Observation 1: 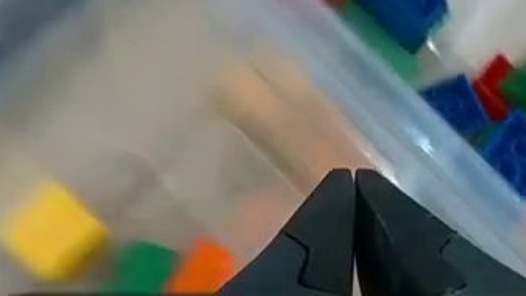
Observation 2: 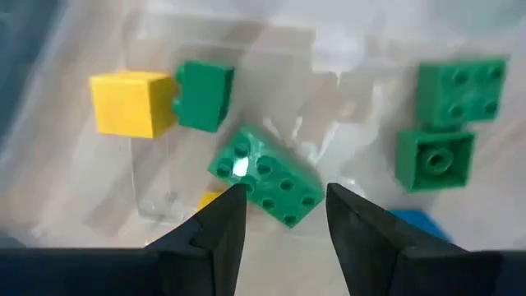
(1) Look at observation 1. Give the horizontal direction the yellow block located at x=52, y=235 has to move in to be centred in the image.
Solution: right
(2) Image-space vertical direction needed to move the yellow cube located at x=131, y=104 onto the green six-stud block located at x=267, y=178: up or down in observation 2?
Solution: down
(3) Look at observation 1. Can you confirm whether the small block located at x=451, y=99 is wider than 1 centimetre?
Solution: yes
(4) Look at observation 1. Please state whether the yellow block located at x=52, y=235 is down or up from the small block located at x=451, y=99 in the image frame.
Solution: down
